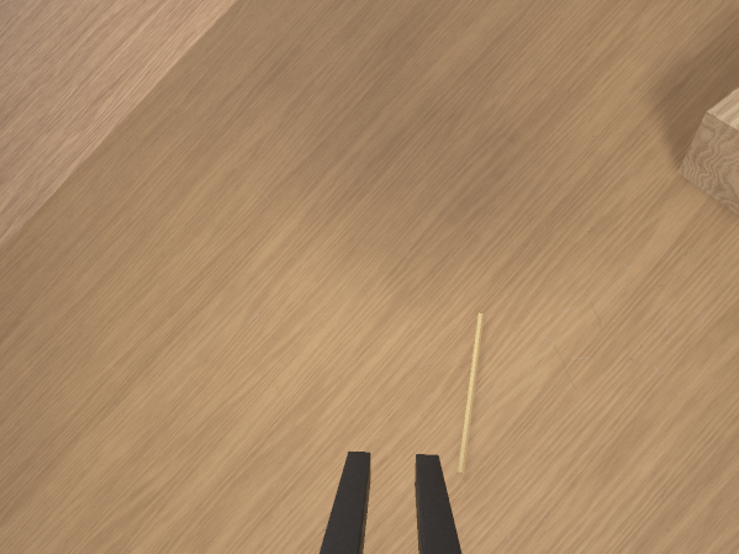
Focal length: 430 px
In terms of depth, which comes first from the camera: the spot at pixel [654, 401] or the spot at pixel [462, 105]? spot at pixel [654, 401]
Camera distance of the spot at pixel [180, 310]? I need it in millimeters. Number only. 323
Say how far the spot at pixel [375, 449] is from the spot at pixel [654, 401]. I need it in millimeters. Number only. 139
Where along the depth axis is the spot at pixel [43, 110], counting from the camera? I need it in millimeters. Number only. 1897
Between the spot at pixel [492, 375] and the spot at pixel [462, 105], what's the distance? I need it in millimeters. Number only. 186
